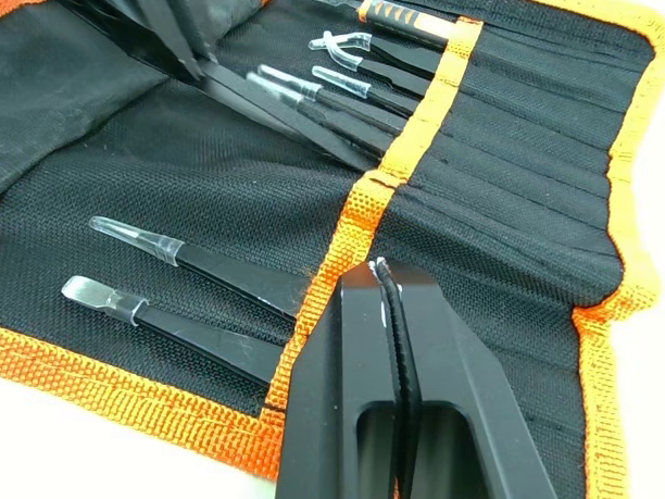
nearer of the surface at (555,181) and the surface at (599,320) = The surface at (599,320).
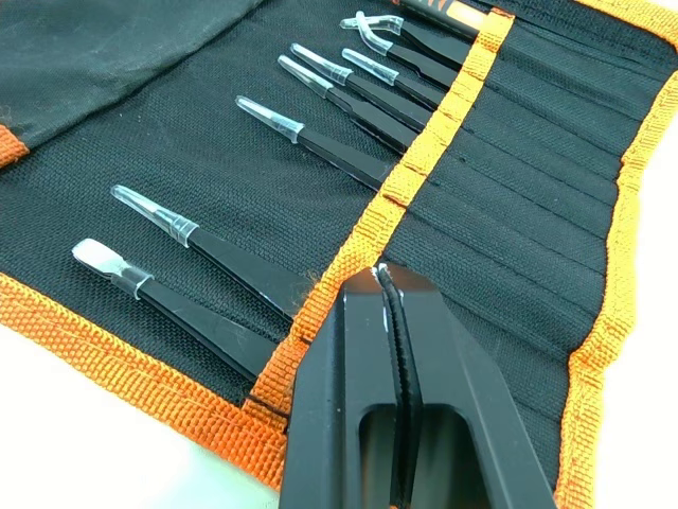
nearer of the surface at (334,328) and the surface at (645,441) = The surface at (334,328).
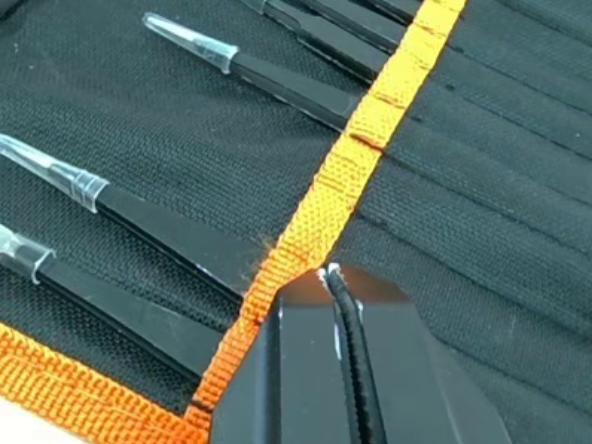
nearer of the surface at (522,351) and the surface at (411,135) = The surface at (522,351).
